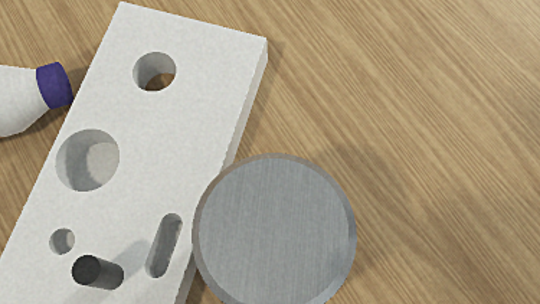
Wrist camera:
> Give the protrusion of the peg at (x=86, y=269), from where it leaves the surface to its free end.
42 millimeters
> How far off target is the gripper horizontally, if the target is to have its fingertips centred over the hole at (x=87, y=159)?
146 millimeters
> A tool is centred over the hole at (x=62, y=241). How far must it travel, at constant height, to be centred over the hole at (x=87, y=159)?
51 millimeters
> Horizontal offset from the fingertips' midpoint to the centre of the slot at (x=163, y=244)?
73 millimeters
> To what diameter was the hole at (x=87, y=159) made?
41 millimeters
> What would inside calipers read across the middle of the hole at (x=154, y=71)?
29 millimeters
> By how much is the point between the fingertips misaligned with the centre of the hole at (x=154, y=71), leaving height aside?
171 millimeters
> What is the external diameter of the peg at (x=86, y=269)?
15 millimeters
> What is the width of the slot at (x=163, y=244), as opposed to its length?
14 millimeters
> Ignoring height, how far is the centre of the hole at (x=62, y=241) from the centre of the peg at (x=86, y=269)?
38 millimeters
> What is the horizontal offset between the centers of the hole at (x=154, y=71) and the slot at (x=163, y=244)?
114 millimeters
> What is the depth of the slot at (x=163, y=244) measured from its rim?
24 millimeters
